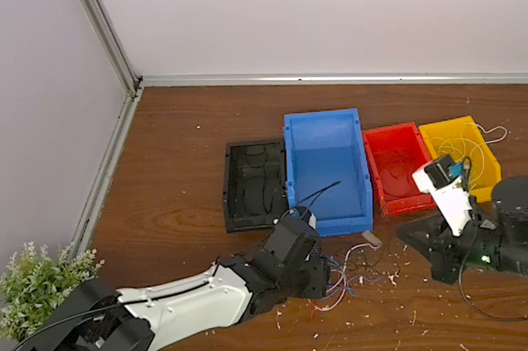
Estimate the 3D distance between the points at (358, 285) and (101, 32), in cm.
79.7
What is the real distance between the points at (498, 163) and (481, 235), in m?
0.430
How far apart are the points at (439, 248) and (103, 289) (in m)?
0.365
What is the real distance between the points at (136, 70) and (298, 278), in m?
0.784
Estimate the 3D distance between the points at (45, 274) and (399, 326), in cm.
57.2
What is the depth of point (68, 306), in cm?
46.8
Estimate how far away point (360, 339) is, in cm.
84.3
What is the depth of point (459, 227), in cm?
60.4
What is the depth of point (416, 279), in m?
0.911
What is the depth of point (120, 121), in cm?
123.6
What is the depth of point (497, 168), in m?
0.978
